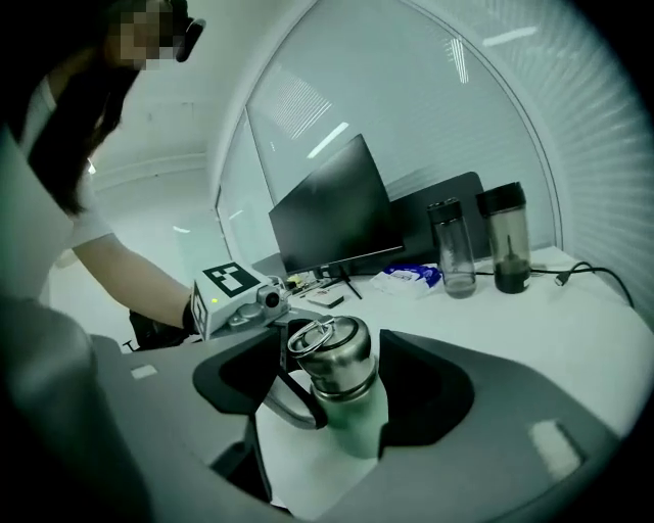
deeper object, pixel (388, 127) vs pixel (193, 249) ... Pixel (193, 249).
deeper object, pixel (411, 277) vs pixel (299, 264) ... Pixel (299, 264).
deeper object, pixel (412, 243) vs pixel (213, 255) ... Pixel (213, 255).
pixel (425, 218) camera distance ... 40.8 centimeters.
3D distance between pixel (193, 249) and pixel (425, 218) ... 307.6 centimeters.
